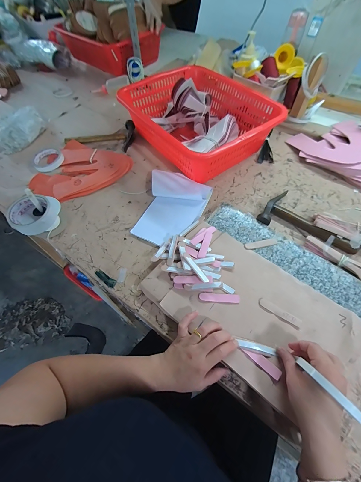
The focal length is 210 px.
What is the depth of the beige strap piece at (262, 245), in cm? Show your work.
Opposite edges: (244, 247), (277, 240)
Actual size ≈ 7.6 cm
Size in pixels = √((277 - 244)² + (247 - 240)²) = 34 px
Depth = focal length · actual size / size in pixels = 210 · 7.6 / 34 = 46.9 cm
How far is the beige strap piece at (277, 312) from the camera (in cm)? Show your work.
Opposite edges: (258, 300), (301, 326)
Actual size ≈ 9.4 cm
Size in pixels = √((301 - 258)² + (326 - 300)²) = 50 px
Depth = focal length · actual size / size in pixels = 210 · 9.4 / 50 = 39.5 cm
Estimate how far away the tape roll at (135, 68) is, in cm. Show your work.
Opposite edges: (133, 56), (133, 82)
Actual size ≈ 10.9 cm
Size in pixels = 82 - 56 = 26 px
Depth = focal length · actual size / size in pixels = 210 · 10.9 / 26 = 88.0 cm
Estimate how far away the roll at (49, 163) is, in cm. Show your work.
Opposite edges: (33, 160), (64, 160)
Actual size ≈ 9.8 cm
Size in pixels = 64 - 33 = 31 px
Depth = focal length · actual size / size in pixels = 210 · 9.8 / 31 = 66.4 cm
